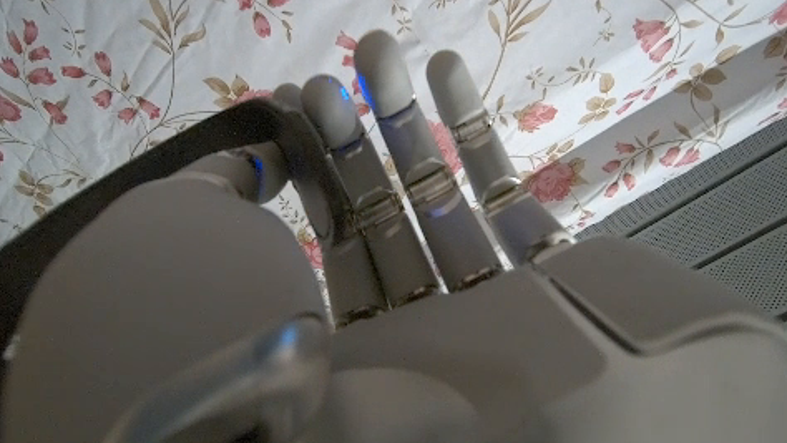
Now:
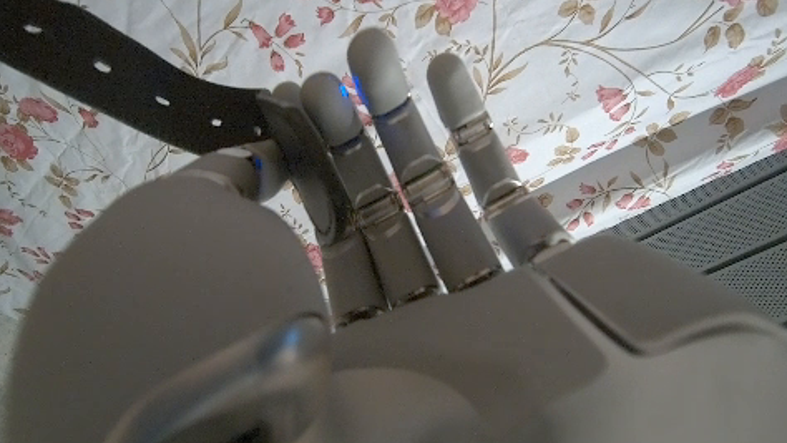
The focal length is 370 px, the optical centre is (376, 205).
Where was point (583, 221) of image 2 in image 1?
[623, 184]
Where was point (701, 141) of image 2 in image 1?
[756, 79]
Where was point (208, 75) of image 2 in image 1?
[184, 48]
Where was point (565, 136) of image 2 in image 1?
[598, 86]
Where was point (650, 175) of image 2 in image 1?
[698, 123]
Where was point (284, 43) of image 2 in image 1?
[268, 2]
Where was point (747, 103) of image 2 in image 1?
out of view
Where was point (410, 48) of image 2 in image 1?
out of view
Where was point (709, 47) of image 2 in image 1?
out of view
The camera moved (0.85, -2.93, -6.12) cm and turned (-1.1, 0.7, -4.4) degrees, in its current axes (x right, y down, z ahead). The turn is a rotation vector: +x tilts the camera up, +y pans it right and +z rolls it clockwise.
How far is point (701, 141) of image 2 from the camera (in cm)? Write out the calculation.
Same point in image 1: (756, 79)
Lens distortion: small, but non-square pixels can throw off triangulation
Estimated depth: about 47.5 cm
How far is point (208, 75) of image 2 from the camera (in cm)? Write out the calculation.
Same point in image 1: (184, 48)
Lens distortion: small, but non-square pixels can throw off triangulation
Estimated depth: about 43.9 cm
